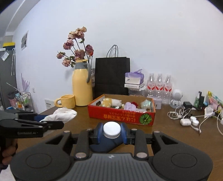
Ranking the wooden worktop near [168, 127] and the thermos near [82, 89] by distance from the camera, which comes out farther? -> thermos
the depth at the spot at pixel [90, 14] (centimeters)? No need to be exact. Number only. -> 70
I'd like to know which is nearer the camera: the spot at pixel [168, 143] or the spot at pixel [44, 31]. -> spot at pixel [168, 143]
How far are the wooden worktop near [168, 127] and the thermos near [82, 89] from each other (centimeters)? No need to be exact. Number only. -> 53
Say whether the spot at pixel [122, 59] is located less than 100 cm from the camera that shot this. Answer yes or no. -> Yes
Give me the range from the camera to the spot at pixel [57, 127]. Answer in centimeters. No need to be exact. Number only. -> 17
